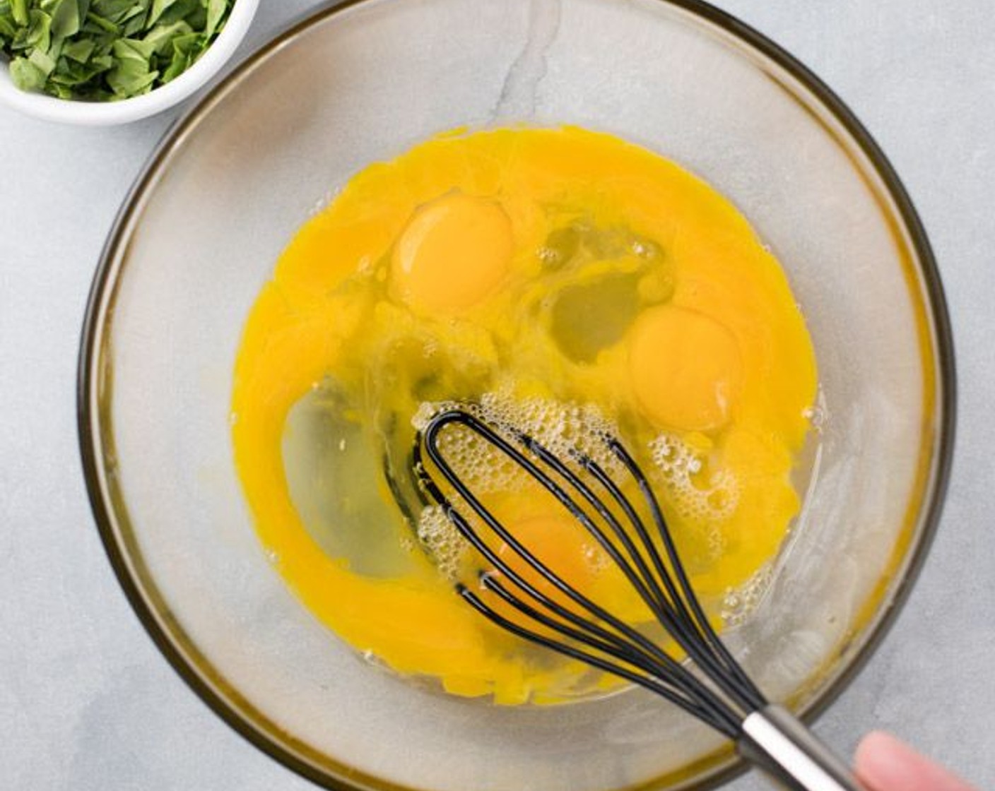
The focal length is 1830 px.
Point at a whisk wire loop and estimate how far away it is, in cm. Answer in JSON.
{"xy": [637, 573], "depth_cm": 59.3}
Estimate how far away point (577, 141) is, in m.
0.610
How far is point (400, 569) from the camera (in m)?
0.605
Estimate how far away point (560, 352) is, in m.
0.611
